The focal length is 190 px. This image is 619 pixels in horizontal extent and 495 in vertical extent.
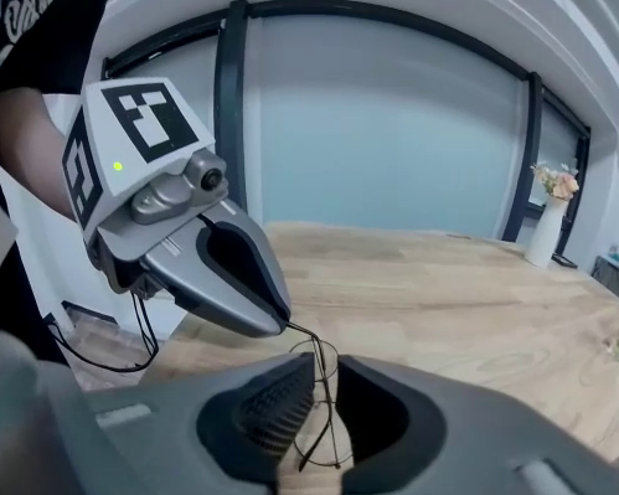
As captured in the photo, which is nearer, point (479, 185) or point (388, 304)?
point (388, 304)

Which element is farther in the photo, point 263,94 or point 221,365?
point 263,94

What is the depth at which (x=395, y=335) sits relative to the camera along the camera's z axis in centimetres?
20.5

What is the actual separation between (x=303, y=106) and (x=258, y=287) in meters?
1.03

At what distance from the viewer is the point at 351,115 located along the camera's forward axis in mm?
853

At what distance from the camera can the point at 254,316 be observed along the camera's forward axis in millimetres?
118

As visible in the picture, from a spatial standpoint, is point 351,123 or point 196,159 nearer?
point 196,159

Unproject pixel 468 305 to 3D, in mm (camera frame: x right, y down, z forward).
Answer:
(271, 96, 248)

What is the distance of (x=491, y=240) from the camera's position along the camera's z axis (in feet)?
2.00

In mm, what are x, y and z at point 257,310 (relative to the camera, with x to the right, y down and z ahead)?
(-36, 43, 122)

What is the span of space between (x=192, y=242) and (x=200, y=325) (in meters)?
0.16

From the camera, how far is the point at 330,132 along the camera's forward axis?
2.933 feet

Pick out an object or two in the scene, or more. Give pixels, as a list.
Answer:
- glasses (326, 405)

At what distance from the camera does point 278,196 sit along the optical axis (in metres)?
1.05

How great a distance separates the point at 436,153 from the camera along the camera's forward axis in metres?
0.88

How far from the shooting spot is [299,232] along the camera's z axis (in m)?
0.57

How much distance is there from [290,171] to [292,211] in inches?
8.69

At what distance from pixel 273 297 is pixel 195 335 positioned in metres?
0.15
